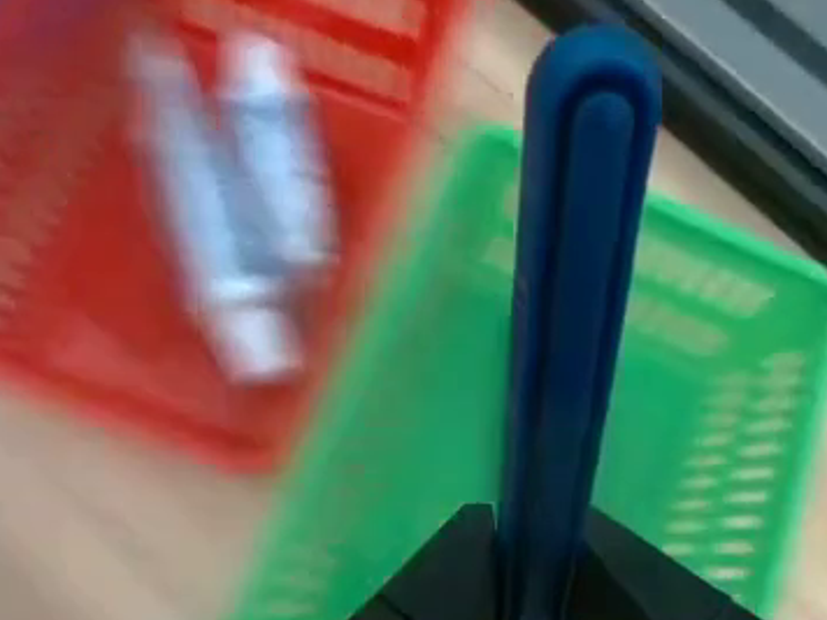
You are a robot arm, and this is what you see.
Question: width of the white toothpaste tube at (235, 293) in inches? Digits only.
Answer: 0.8

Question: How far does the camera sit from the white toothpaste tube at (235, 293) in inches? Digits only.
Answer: 8.2

